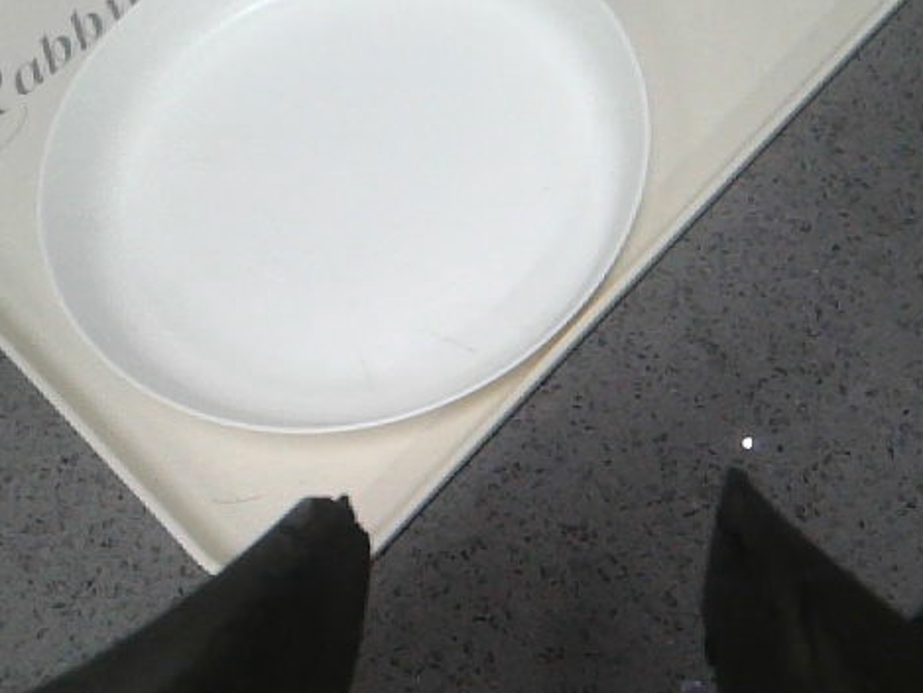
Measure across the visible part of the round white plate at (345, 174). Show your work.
True span ≈ 18.1 cm
Edges: (44, 175), (642, 175)
Apparent span = 642 - 44 = 598 px
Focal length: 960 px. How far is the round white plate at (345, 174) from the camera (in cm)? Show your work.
Depth = focal length × true span / apparent span = 960 × 18.1 / 598 = 29.1 cm
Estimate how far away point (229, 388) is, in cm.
27.7
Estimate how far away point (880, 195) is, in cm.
28.9
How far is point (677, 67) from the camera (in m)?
0.313
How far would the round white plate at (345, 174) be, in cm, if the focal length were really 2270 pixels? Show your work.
Depth = focal length × true span / apparent span = 2270 × 18.1 / 598 = 68.7 cm
